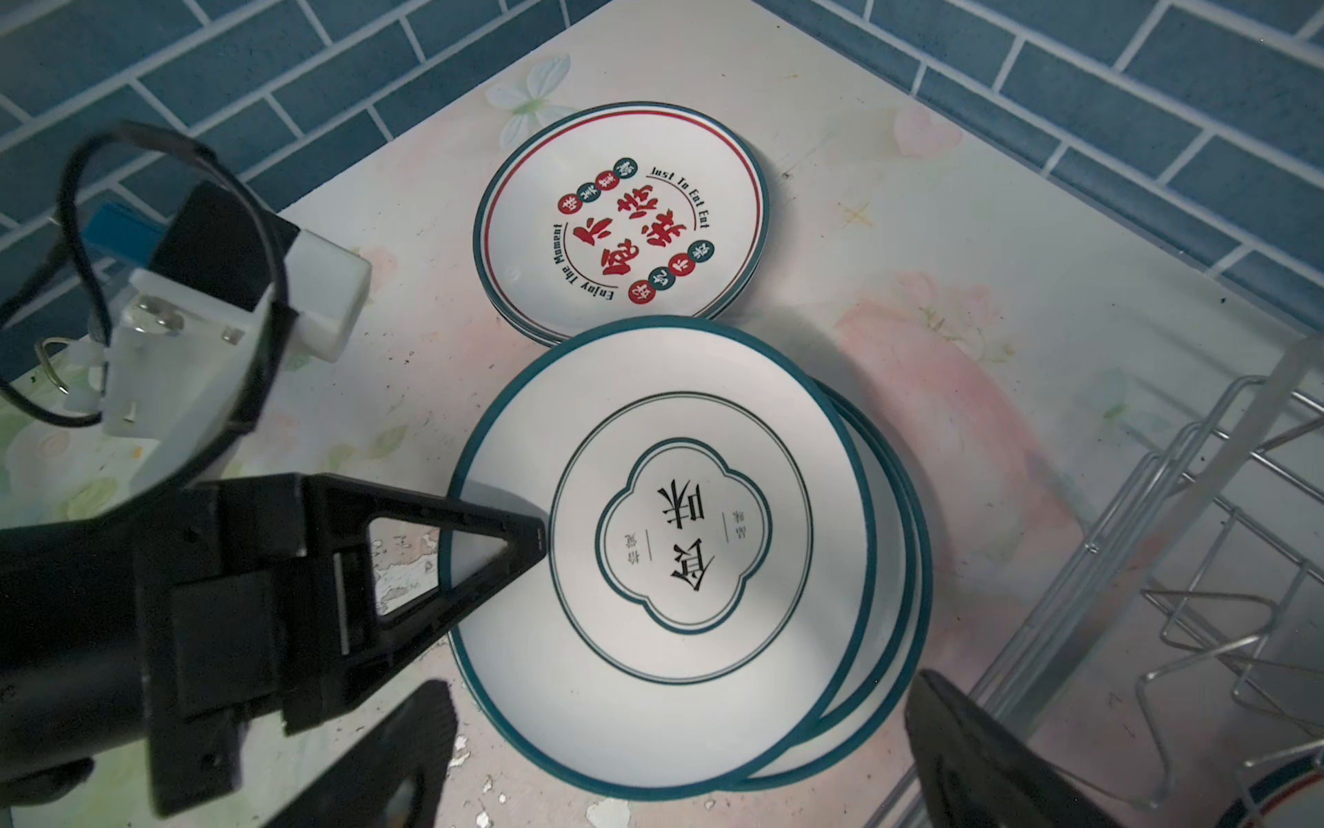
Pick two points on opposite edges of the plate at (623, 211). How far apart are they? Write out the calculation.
Actual size: about 20.1 cm
Edges: (474, 242), (766, 193)
Size in the image = sqrt((766 - 474)^2 + (242 - 193)^2) = 296 px
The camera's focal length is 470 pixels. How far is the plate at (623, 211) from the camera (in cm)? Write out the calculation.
Depth = focal length * actual size / size in the image = 470 * 20.1 / 296 = 31.9 cm
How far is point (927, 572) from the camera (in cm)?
22.3
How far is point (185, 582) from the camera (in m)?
0.099
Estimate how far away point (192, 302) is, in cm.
12.9
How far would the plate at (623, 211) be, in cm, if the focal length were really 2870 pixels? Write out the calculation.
Depth = focal length * actual size / size in the image = 2870 * 20.1 / 296 = 194.9 cm
